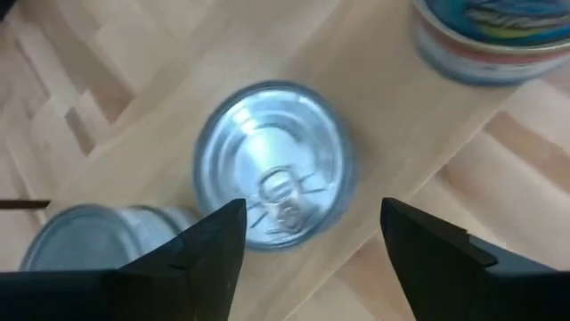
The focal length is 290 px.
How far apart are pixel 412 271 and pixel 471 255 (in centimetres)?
2.3

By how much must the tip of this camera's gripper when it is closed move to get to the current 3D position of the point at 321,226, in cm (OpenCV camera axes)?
(0.4, 1.1, 2.3)

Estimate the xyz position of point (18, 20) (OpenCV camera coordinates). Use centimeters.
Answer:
(-36.5, -18.8, 38.6)

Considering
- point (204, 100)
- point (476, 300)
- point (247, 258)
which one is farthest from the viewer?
point (204, 100)

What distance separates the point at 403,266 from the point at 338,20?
149mm

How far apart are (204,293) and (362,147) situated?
0.119 metres

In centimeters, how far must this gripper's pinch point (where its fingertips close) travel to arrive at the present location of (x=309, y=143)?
4.0

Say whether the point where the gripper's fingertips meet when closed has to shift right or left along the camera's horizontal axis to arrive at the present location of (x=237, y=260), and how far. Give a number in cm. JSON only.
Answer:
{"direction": "left", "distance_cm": 2.7}

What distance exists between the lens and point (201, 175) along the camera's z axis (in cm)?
15.6

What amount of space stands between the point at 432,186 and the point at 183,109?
0.180 m

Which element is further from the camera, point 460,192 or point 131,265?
point 460,192

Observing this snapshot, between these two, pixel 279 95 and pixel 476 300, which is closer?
pixel 476 300

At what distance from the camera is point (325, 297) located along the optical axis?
19.9cm

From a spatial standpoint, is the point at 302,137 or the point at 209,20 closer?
the point at 302,137

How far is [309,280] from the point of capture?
16.0 cm

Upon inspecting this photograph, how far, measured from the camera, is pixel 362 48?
170 millimetres

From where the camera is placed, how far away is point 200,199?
156mm

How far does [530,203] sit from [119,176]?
0.277 metres

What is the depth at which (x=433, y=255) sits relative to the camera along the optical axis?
0.241ft

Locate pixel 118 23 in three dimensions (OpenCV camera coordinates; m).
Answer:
(-0.188, -0.151, 0.315)

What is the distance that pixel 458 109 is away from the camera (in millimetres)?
147

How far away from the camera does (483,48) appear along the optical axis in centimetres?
12.1

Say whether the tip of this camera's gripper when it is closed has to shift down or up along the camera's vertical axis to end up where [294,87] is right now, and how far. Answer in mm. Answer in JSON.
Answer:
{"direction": "up", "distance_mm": 55}

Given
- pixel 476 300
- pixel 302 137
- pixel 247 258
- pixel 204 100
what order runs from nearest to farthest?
pixel 476 300
pixel 302 137
pixel 247 258
pixel 204 100

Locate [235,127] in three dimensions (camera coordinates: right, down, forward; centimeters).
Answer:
(-2.9, -1.8, 15.4)

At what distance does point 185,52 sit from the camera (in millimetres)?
218

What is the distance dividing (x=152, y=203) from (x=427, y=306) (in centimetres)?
18.7
